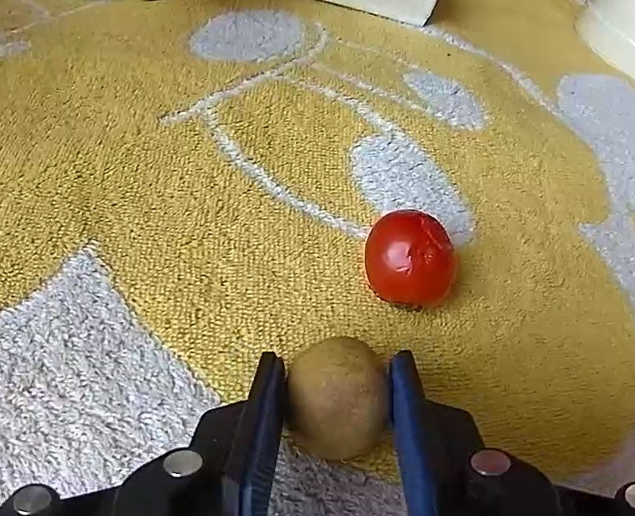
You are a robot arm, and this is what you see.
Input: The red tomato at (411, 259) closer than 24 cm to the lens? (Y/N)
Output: Y
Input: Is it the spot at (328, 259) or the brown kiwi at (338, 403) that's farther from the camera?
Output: the spot at (328, 259)
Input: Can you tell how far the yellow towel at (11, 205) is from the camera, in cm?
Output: approximately 14.4 cm
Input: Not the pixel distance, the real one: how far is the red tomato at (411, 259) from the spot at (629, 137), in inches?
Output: approximately 8.1 in
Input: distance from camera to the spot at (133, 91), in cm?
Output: approximately 18.8 cm
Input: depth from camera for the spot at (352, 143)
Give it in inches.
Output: approximately 7.6 in
